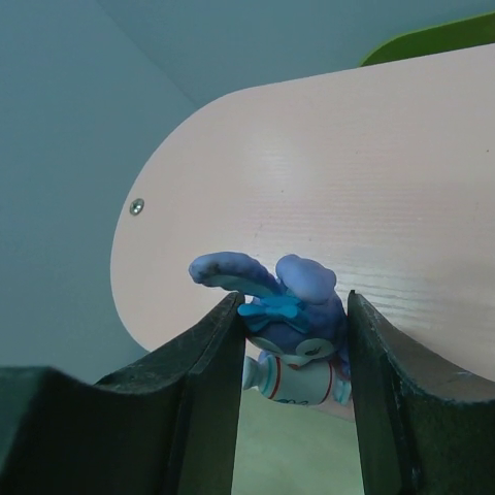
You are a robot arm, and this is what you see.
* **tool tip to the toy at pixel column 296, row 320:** 2.6 cm
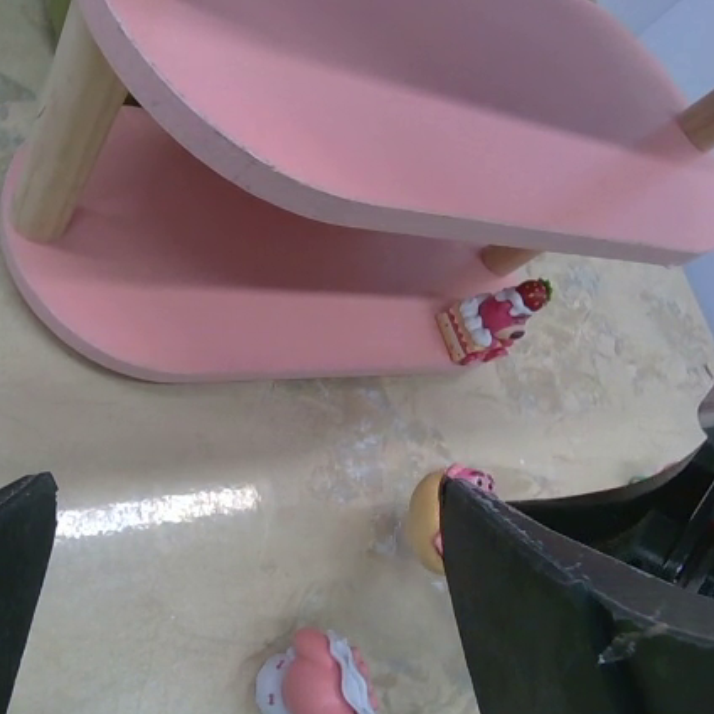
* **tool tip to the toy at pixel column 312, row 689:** 19.9 cm
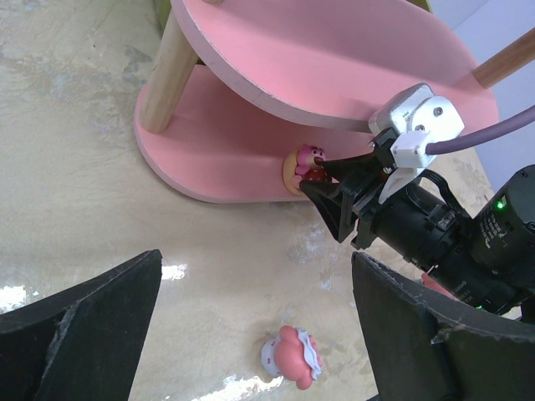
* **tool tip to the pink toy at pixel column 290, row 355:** 19.6 cm
